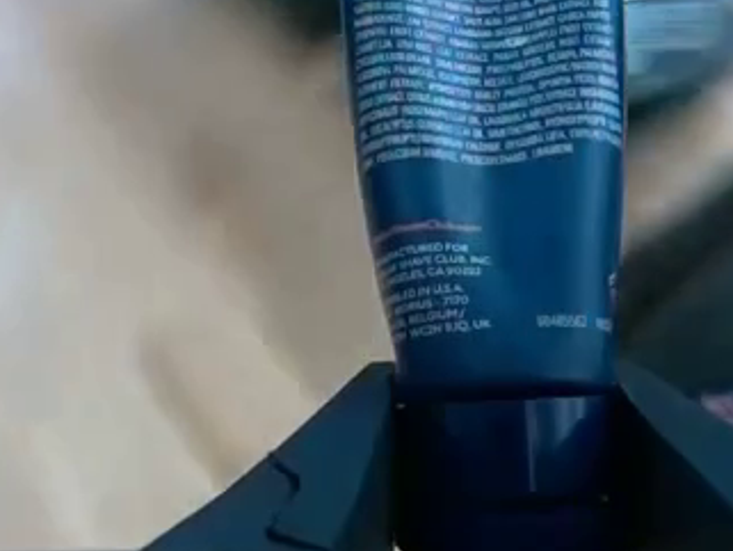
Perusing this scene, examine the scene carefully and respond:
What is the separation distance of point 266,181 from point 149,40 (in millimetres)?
80

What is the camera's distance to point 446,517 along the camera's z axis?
86mm

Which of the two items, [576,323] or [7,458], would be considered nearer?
[576,323]

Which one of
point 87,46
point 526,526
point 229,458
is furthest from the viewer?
point 87,46

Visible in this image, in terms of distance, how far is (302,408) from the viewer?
0.253 metres

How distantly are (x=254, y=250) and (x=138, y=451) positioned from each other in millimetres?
78

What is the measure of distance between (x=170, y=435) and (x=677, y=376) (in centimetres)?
17.3

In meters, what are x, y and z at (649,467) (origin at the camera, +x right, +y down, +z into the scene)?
(0.031, 0.021, 0.080)

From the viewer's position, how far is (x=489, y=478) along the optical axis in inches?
3.33

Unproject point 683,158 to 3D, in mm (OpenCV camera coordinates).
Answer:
(127, -47, 287)

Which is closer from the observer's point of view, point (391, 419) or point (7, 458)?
point (391, 419)

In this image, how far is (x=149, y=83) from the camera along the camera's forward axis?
29.9 cm

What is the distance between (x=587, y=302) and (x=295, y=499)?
42 mm

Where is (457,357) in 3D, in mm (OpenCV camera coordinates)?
(11, 10, 87)

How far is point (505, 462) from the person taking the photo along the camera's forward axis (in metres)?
0.084

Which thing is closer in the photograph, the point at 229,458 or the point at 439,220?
the point at 439,220

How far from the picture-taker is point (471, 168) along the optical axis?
0.290ft

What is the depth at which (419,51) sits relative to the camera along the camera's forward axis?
0.294 ft

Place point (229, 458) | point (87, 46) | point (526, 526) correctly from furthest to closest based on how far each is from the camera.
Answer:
point (87, 46) > point (229, 458) > point (526, 526)

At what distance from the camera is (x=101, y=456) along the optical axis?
247mm

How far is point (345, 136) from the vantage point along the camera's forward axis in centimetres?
29.1

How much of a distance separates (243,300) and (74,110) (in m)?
0.102
